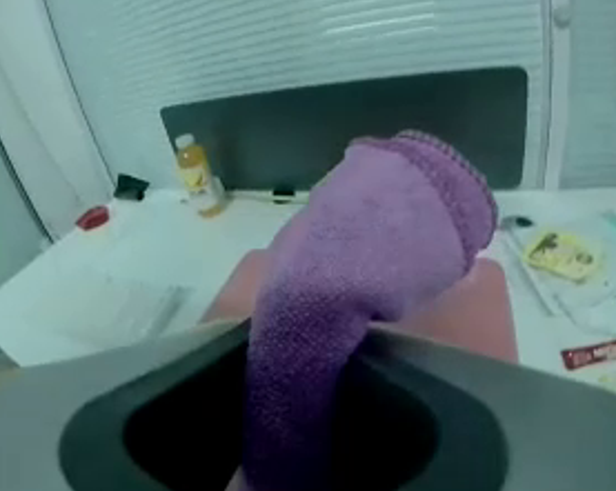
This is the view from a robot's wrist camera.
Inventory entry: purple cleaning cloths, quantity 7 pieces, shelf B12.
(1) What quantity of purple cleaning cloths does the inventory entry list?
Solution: The entry lists 7 pieces.
(2) Depth to the spot at (38, 241), please.
Solution: In camera coordinates, the spot at (38, 241) has a depth of 1591 mm.
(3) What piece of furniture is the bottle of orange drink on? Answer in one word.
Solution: Table
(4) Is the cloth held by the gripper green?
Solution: No, the cloth is purple.
(5) Estimate depth: the spot at (241, 96).
Solution: The z-distance from the camera to the spot at (241, 96) is 645 mm.
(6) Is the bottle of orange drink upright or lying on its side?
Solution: The bottle is upright.
(7) ok so the spot at (521, 136) and the cloth at pixel (359, 292), which one is further away from the camera in this shot
Solution: Of the spot at (521, 136) and the cloth at pixel (359, 292), the one sitting further away is the spot at (521, 136).
